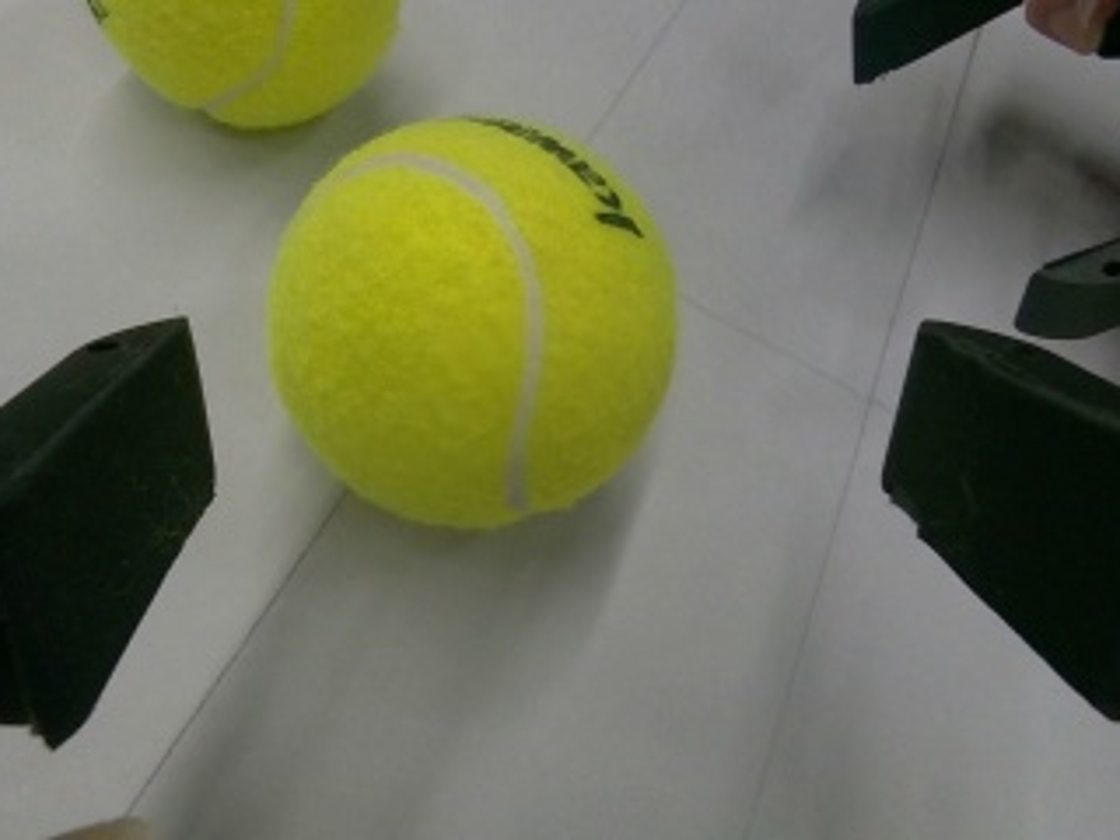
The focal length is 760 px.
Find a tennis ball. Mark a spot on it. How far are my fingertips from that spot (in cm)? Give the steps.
Where the fingertips would meet: pixel (533, 387), depth ≈ 10.8 cm
Tennis ball: pixel (470, 292), depth ≈ 9.6 cm
Forward = object depth - fingertip depth = 9.6 - 10.8 = -1.2 cm
Right of the fingertips ≈ -0.8 cm
Down from the fingertips ≈ -1.1 cm
Distance = sqrt(forward^2 + right^2 + down^2) = sqrt((-1.2)^2 + (-0.8)^2 + (-1.1)^2) = 1.8 cm
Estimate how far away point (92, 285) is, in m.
0.154
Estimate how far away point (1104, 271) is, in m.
0.141
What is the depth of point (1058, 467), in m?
0.070
